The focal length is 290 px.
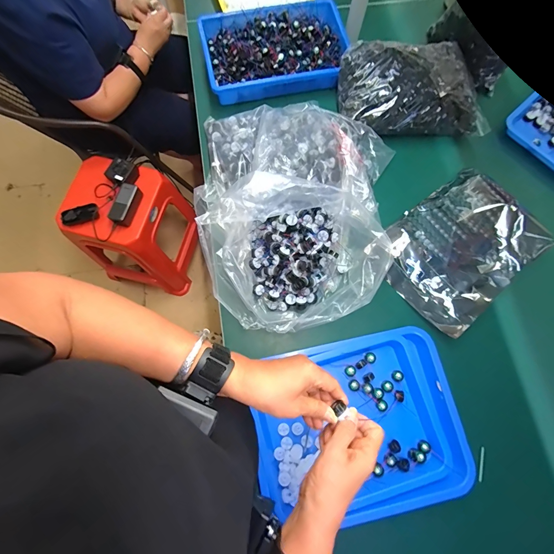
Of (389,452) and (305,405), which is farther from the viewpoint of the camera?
(389,452)

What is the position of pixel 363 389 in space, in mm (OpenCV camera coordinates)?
(169, 219, 570)

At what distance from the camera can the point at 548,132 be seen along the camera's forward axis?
753 mm

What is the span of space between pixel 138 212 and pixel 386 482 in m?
0.986

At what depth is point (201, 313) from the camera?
4.496 ft

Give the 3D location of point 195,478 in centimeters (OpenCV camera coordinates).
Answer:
(-6.9, 17.0, 24.7)

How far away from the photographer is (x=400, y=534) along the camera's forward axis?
21.52 inches

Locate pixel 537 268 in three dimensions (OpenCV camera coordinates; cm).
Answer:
(67.6, -2.2, 76.0)

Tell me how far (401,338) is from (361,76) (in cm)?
60.8

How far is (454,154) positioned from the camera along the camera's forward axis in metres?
0.763

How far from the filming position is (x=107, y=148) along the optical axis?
1.066 meters

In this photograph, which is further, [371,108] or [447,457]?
[371,108]

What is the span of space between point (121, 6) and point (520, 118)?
1308 mm

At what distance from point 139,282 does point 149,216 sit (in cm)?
41.5

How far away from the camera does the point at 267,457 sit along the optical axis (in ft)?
1.788

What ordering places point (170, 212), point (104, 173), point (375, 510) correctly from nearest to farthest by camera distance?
point (375, 510) < point (104, 173) < point (170, 212)

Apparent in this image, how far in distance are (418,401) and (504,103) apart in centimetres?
83.6

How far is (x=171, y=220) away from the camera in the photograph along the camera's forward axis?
1.455 meters

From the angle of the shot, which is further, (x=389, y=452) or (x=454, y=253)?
(x=454, y=253)

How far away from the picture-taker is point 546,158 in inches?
28.97

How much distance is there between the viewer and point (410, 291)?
0.637 metres

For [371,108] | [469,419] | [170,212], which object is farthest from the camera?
[170,212]

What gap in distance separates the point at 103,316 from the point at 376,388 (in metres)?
0.499
